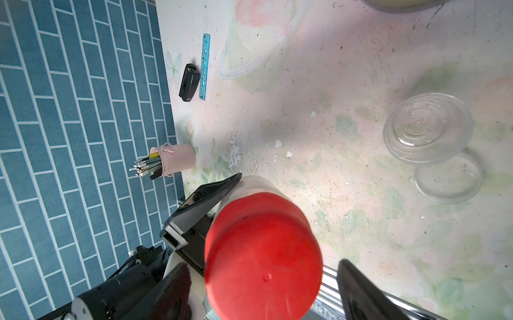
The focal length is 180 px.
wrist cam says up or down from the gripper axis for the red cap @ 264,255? up
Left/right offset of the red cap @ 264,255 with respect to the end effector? right 0.002 m
